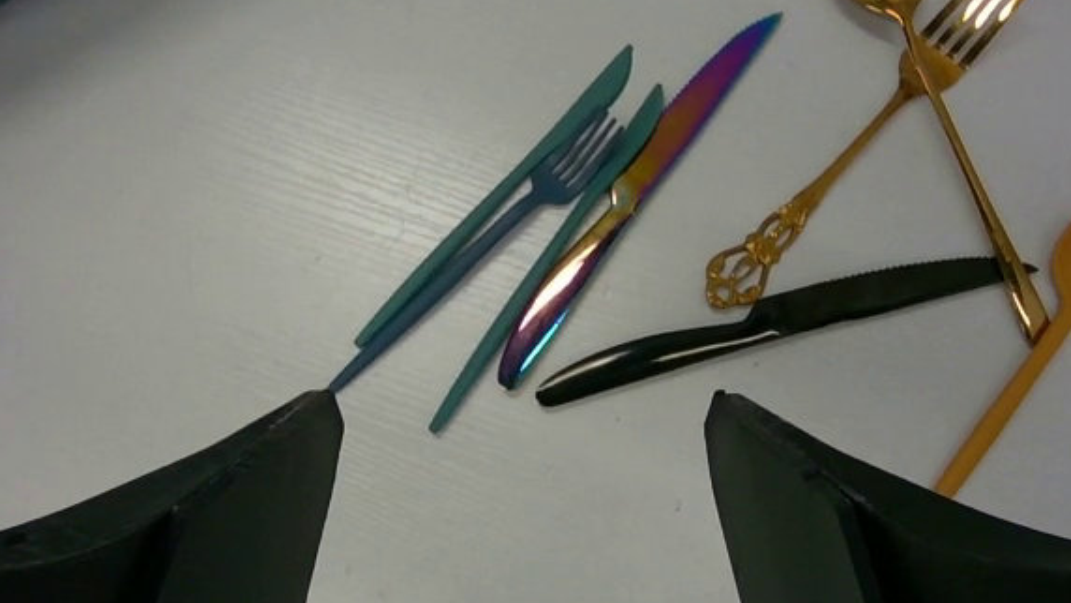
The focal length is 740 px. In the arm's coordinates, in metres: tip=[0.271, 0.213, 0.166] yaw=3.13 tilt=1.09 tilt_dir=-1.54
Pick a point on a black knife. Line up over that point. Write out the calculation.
Black knife: pixel (880, 291)
Where the gripper would land: (557, 448)
Offset right in the picture ≈ 0.137 m
Offset up in the picture ≈ 0.063 m
Picture right, in the arm's axes = (cos(yaw), sin(yaw)) = (cos(3.13), sin(3.13)) = (-1.000, 0.012)
Picture up, in the arm's axes = (-sin(yaw), cos(yaw)) = (-0.012, -1.000)
Move = offset right × picture right + offset up × picture up = 0.137 × (-1.000, 0.012) + 0.063 × (-0.012, -1.000) = (-0.138, -0.061) m
Goal = tip + move = (0.271, 0.213) + (-0.138, -0.061) = (0.133, 0.152) m
Distance to move = √((-0.138)² + (-0.061)²) = 0.151 m
Lined up before moving (within 0.02 m)? 0.151 ≥ 0.02, so no
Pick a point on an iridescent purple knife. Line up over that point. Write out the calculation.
Iridescent purple knife: pixel (693, 107)
Where the gripper would land: (557, 448)
Offset right in the picture ≈ 0.064 m
Offset up in the picture ≈ 0.152 m
Picture right, in the arm's axes = (cos(yaw), sin(yaw)) = (cos(3.13), sin(3.13)) = (-1.000, 0.012)
Picture up, in the arm's axes = (-sin(yaw), cos(yaw)) = (-0.012, -1.000)
Move = offset right × picture right + offset up × picture up = 0.064 × (-1.000, 0.012) + 0.152 × (-0.012, -1.000) = (-0.066, -0.151) m
Goal = tip + move = (0.271, 0.213) + (-0.066, -0.151) = (0.205, 0.062) m
Distance to move = √((-0.066)² + (-0.151)²) = 0.165 m
Lined up before moving (within 0.02 m)? 0.165 ≥ 0.02, so no
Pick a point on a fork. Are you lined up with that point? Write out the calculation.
Fork: pixel (955, 38)
Where the gripper would land: (557, 448)
Offset right in the picture ≈ 0.183 m
Offset up in the picture ≈ 0.179 m
Picture right, in the arm's axes = (cos(yaw), sin(yaw)) = (cos(3.13), sin(3.13)) = (-1.000, 0.012)
Picture up, in the arm's axes = (-sin(yaw), cos(yaw)) = (-0.012, -1.000)
Move = offset right × picture right + offset up × picture up = 0.183 × (-1.000, 0.012) + 0.179 × (-0.012, -1.000) = (-0.185, -0.177) m
Goal = tip + move = (0.271, 0.213) + (-0.185, -0.177) = (0.086, 0.036) m
Distance to move = √((-0.185)² + (-0.177)²) = 0.256 m
Lined up (within 0.02 m)? 0.256 ≥ 0.02, so no
